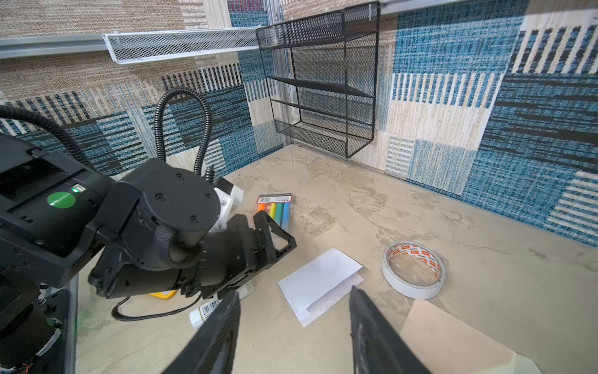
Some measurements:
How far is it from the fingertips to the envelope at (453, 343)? 311 mm.
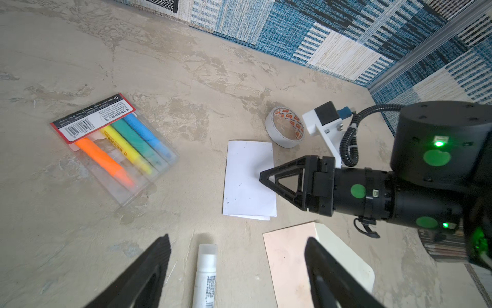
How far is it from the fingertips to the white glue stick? 148 mm.
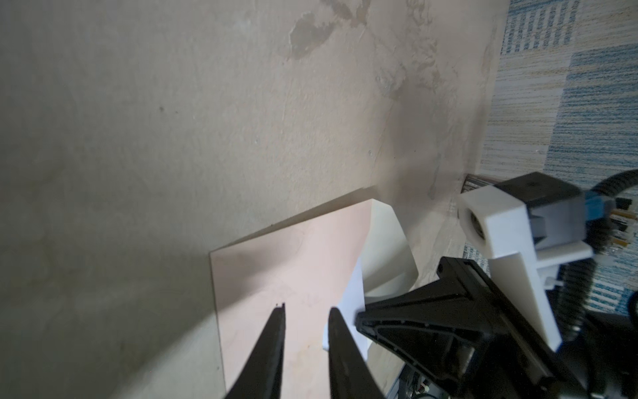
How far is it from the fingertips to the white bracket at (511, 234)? 116 mm.
